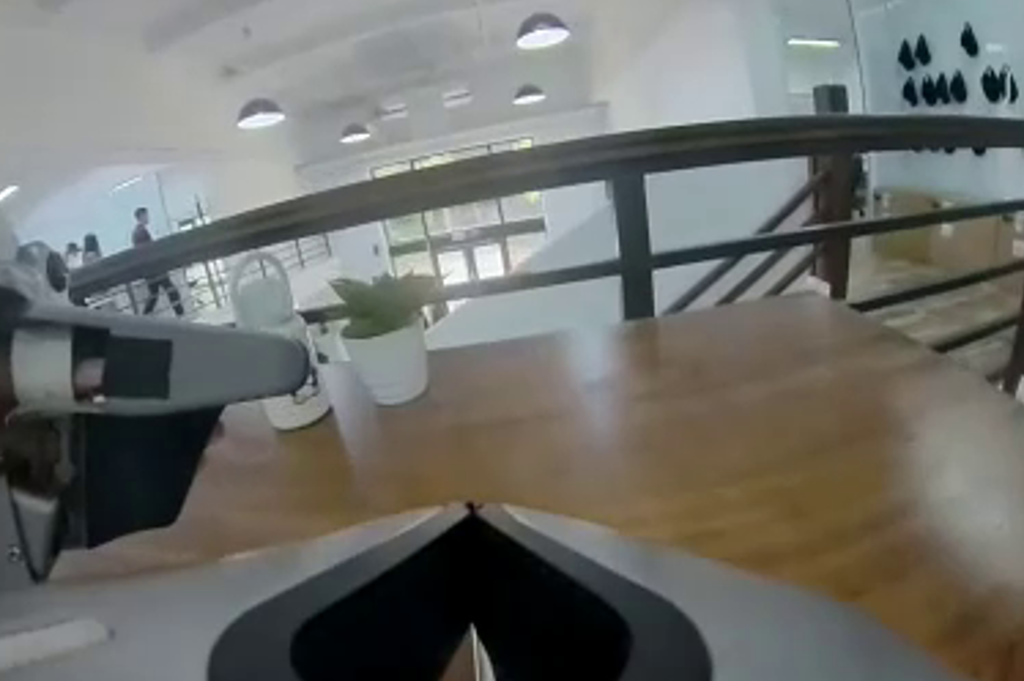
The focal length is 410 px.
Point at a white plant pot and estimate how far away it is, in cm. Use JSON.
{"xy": [387, 362], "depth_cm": 47.4}
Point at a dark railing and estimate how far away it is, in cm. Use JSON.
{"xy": [617, 159], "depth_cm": 66.5}
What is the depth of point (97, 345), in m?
0.101
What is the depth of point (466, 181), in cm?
69.4
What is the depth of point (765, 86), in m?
2.519
